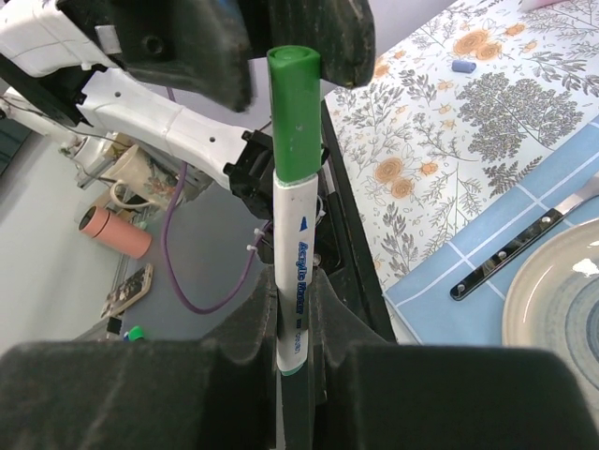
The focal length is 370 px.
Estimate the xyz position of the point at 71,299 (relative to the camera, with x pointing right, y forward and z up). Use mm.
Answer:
(-1366, 2179, -421)

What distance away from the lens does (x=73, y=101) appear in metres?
0.410

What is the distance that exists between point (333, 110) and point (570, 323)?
473mm

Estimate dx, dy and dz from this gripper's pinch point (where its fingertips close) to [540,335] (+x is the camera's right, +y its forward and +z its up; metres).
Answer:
(0.185, 0.128, -0.062)

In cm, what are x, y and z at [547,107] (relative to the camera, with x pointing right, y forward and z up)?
(26.1, 38.2, 12.8)

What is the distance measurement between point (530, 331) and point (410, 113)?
1.079ft

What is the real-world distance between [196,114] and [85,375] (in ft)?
1.410

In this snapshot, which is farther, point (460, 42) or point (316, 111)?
point (460, 42)

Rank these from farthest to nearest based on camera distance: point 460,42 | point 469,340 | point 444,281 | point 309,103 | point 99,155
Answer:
point 99,155
point 460,42
point 444,281
point 469,340
point 309,103

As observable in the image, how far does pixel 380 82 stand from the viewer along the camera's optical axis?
586 millimetres

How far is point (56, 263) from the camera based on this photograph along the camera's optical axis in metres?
2.187

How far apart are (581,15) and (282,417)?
1.834 feet

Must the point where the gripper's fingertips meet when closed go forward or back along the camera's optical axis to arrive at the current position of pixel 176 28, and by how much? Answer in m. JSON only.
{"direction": "back", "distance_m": 0.039}

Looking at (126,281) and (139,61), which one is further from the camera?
(126,281)

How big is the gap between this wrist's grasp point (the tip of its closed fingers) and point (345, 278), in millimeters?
294

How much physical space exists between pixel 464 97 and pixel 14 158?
8.707 feet

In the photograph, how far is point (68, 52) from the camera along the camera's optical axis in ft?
1.015

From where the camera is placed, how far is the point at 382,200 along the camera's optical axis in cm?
45.9

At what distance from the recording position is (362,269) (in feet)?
1.399

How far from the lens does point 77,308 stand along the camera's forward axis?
7.174 feet

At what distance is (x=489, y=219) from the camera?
35.3cm

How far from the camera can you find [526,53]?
1.428ft

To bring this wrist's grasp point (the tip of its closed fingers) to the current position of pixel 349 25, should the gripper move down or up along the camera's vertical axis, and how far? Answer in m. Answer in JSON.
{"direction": "up", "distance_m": 0.058}

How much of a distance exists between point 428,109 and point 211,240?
0.416 metres

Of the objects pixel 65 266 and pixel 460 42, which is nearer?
pixel 460 42

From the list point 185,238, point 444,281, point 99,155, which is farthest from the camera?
point 99,155

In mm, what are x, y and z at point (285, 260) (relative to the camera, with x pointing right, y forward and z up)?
(-4, 113, -9)
